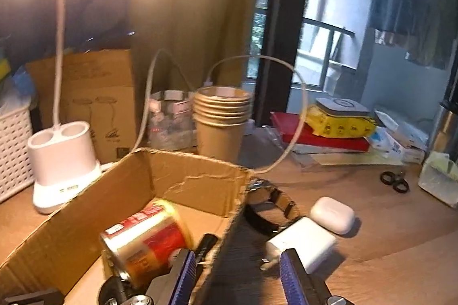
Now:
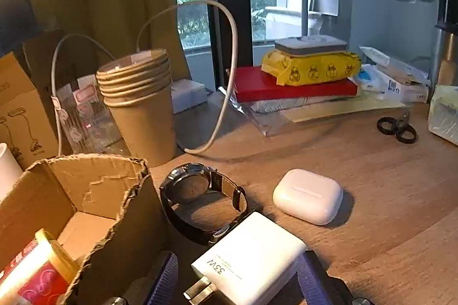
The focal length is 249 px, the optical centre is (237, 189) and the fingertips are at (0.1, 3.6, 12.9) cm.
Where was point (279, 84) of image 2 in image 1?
[314, 134]
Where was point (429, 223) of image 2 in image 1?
[410, 245]
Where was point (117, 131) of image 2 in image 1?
[193, 142]
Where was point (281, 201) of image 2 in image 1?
[316, 216]
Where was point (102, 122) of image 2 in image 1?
[176, 131]
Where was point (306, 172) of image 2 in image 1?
[333, 200]
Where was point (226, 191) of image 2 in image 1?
[280, 203]
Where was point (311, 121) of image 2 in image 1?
[333, 166]
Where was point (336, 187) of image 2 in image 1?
[352, 213]
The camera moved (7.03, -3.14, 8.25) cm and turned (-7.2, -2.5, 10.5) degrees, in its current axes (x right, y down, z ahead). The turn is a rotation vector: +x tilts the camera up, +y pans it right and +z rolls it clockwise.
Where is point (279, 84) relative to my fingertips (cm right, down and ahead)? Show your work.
Match in image 1: (314, 134)
Lens distortion: too large to triangulate
Depth by eye ≈ 29.5 cm
Right of the camera ≈ 5.4 cm
Down from the camera ≈ -13.5 cm
From the fingertips = (right, down, depth) − fingertips = (5.4, -13.5, 29.5) − (0.1, 3.6, 12.9) = (5.3, -17.1, 16.6) cm
Between the fingers? no
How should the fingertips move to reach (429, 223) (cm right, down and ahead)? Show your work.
Match in image 1: (410, 245)
Lens distortion: large, but it mostly cancels out here
Without the rotation = (410, 245) rotated by (7.2, 2.5, -10.5) degrees = (429, 180)
Parallax in y = 180 − 223 = -43 px
Pixels from centre = 180 − 189 = -9 px
Depth = (focal length × move down − pixels from centre × move ahead) / parallax = (249 × (-3.14) − (-9) × 8.25) / (-43) = (-781.86 − (-74.25)) / (-43) = -707.61 / (-43) = 16.5 cm
Right of the camera ≈ 16.5 cm
Down from the camera ≈ 3.0 cm
From the fingertips = (right, down, depth) − fingertips = (16.5, 3.0, 16.5) − (0.1, 3.6, 12.9) = (16.4, -0.6, 3.6) cm
Between the fingers? no
